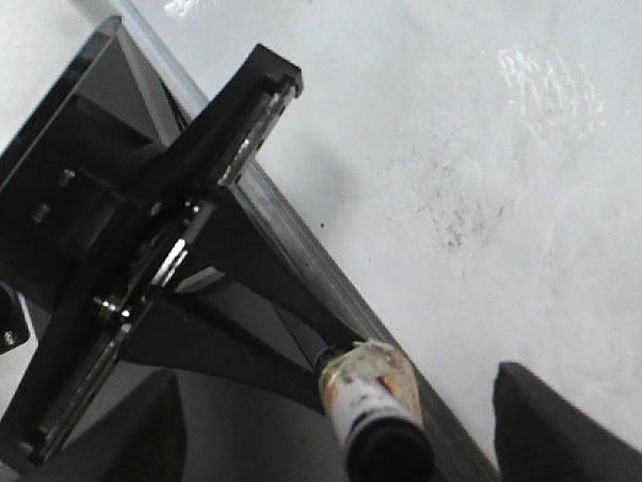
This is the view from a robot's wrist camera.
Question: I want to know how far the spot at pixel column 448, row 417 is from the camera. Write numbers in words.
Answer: Twenty-five centimetres

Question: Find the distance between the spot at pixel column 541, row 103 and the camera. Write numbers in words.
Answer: Twenty-two centimetres

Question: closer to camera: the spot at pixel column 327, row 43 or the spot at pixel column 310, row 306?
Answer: The spot at pixel column 310, row 306

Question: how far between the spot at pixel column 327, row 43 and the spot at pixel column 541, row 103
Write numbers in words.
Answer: Thirteen centimetres

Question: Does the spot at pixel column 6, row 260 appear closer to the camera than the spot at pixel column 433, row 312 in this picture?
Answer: Yes

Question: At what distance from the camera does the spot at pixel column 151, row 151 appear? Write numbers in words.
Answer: Nineteen centimetres

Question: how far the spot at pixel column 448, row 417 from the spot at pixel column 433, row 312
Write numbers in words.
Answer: Four centimetres

